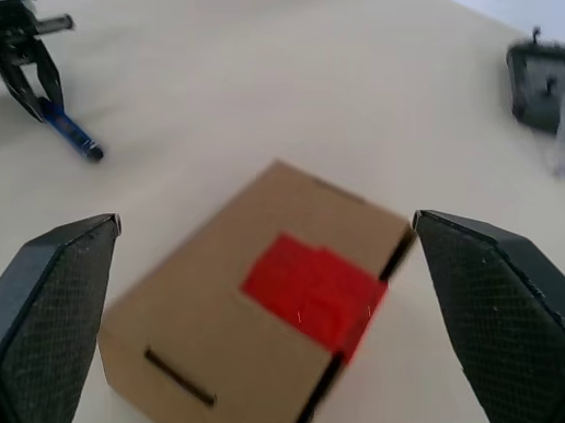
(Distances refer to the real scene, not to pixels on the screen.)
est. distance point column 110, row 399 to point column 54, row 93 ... 272 millimeters
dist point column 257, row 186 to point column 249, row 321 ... 97 millimeters
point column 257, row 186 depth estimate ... 265 millimeters
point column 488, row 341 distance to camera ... 77 millimeters
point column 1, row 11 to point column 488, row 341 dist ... 397 millimeters
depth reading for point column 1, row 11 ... 317 millimeters
